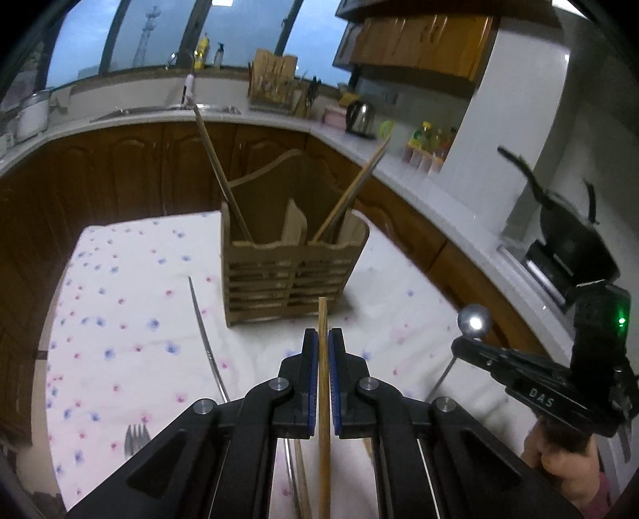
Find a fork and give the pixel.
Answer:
(135,439)

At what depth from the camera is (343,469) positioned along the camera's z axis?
0.622 feet

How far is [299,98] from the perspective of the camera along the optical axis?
4.174ft

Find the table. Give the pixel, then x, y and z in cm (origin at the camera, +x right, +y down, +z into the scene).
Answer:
[119,303], at (-26.9, 4.1, 24.4)

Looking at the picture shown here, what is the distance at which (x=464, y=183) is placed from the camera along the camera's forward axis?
0.724 metres

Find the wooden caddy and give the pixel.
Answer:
[294, 260]

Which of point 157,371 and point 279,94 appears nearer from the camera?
point 157,371

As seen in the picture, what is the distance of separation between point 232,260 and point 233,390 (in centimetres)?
13.5

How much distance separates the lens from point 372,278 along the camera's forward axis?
429 millimetres

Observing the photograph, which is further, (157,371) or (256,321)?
(256,321)

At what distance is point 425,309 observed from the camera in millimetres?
412

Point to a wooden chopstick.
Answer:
[324,383]

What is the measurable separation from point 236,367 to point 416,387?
22.9cm

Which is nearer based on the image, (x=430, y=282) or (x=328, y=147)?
(x=430, y=282)

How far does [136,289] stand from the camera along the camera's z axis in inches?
10.61

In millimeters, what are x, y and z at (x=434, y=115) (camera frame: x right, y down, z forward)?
(587, -819, 1007)

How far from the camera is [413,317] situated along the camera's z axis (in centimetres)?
38.7

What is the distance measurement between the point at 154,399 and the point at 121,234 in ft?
1.000

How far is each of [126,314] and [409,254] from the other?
58.4cm

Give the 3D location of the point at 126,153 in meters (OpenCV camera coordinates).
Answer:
(-0.883, -0.533, 0.750)

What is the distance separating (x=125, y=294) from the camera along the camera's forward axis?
258 mm
